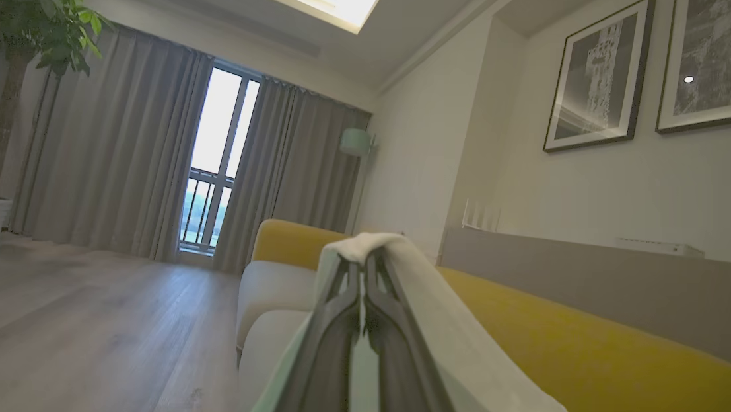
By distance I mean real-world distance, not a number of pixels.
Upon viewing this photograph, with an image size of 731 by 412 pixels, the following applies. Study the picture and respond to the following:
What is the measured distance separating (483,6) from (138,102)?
3001mm

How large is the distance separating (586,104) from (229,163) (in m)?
3.034

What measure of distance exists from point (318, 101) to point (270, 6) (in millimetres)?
1016

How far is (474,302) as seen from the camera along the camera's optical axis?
40.55 inches

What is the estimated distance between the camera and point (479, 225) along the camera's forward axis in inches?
70.79

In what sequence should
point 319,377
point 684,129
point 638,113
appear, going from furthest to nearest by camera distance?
1. point 638,113
2. point 684,129
3. point 319,377

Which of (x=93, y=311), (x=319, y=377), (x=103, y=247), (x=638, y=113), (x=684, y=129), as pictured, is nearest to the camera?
(x=319, y=377)

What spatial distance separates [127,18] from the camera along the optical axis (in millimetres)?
2885

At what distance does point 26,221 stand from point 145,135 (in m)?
1.236

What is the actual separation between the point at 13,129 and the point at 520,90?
11.841 ft

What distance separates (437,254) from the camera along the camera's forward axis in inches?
70.51

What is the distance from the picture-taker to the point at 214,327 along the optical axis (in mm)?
1779

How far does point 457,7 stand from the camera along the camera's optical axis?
7.373 ft

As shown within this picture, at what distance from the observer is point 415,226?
83.16 inches

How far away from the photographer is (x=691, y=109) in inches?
43.29

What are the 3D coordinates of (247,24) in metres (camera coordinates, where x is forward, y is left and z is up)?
(3.080, 1.111, 1.701)

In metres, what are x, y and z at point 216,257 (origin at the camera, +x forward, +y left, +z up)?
(3.160, 1.483, -0.514)

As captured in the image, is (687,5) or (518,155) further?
(518,155)

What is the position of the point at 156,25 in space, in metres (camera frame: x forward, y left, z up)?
(2.969, 1.925, 1.668)

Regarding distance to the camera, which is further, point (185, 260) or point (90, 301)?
point (185, 260)

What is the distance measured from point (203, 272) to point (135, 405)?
2050mm

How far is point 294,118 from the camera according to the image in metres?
3.457

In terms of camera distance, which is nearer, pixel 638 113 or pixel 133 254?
pixel 638 113
